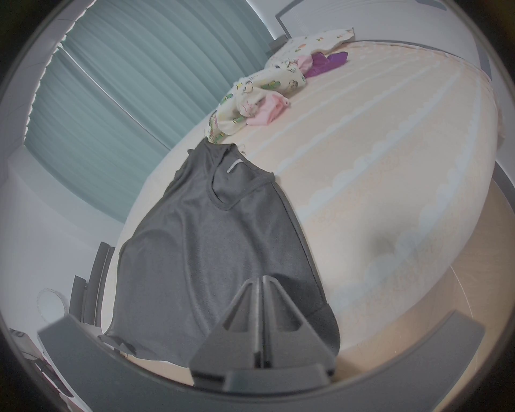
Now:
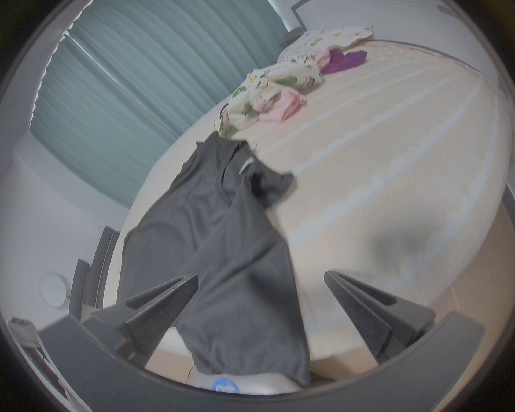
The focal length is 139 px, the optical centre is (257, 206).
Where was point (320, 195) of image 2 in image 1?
[306, 186]
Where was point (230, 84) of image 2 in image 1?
[218, 93]
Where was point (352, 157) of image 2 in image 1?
[335, 148]
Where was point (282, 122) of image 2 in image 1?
[268, 125]
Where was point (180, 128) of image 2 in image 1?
[172, 140]
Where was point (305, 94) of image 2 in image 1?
[289, 97]
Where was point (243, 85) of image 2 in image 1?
[230, 92]
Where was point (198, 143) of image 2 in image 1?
[189, 150]
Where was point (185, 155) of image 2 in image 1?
[177, 164]
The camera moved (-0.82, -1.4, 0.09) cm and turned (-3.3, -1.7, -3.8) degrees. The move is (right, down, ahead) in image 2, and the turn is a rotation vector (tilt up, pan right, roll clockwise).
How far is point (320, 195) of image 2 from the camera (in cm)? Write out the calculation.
Same point in image 1: (306, 186)
Lens distortion: small
Without the rotation = (306, 186) rotated by (3.3, 1.7, 3.8) degrees = (313, 181)
Parallax in y = 181 - 195 = -14 px
Pixels from centre = 181 - 206 = -25 px
Depth = (focal length · move down - pixels from centre · move ahead) / parallax = (139 · (-1.4) - (-25) · 0.09) / (-14) = (-194.6 - (-2.25)) / (-14) = -192.35 / (-14) = 13.7 cm
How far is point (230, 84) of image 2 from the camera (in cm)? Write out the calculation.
Same point in image 1: (218, 93)
Lens distortion: too large to triangulate
Depth ≈ 114.5 cm
